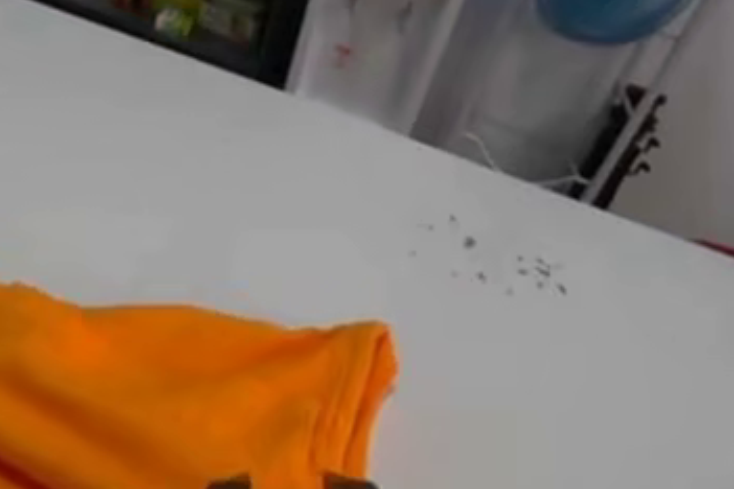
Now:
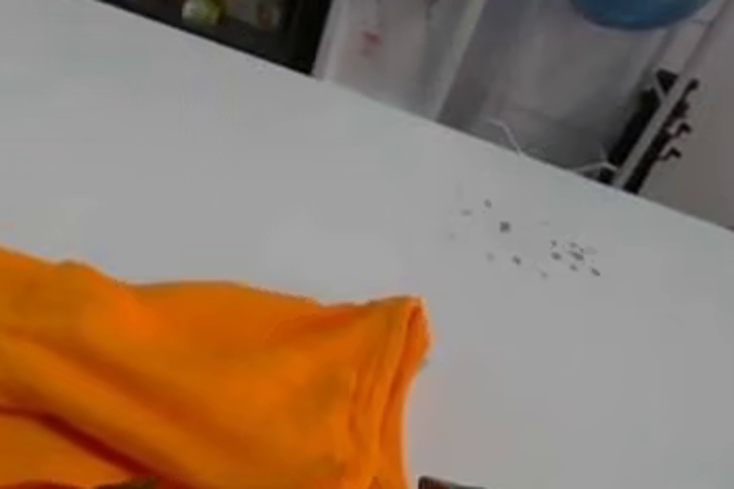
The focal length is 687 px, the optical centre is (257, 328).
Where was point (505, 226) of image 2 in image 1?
[469, 241]
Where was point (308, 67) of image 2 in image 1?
[281, 81]
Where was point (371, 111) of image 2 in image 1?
[338, 126]
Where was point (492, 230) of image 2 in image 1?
[456, 246]
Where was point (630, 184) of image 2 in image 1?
[601, 198]
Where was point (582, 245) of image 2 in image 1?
[549, 261]
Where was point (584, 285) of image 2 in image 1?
[552, 304]
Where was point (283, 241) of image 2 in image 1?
[242, 260]
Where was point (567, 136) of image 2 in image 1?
[539, 150]
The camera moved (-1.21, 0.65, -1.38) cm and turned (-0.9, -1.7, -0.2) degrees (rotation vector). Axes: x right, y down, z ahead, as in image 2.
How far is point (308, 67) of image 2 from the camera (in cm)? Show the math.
Match in image 1: (281, 81)
Lens distortion: small
With the camera's turn undone = (281, 81) rotated by (0.9, 1.7, 0.2) degrees = (303, 68)
Shift in x = 303 − 308 = -5 px, too small to triangulate
Depth by eye ≈ 164.3 cm
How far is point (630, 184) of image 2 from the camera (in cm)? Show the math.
Match in image 1: (601, 198)
Lens distortion: small
With the camera's turn undone = (601, 198) rotated by (0.9, 1.7, 0.2) degrees = (628, 186)
Shift in x = 628 − 630 = -2 px, too small to triangulate
Depth by eye ≈ 168.8 cm
